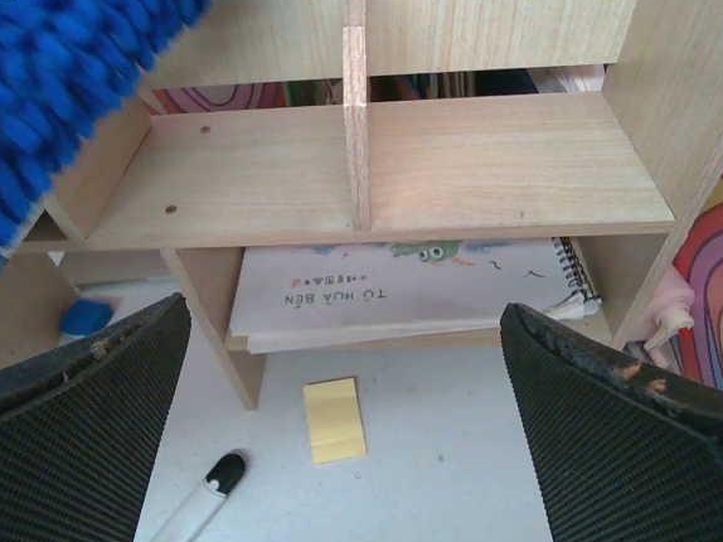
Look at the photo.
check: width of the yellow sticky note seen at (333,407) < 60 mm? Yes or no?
yes

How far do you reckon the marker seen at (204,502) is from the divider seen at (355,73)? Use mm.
approximately 381 mm

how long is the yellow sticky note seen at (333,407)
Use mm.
approximately 75 mm

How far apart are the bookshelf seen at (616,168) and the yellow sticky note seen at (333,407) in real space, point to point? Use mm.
approximately 327 mm

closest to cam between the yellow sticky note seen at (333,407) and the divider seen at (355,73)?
the divider

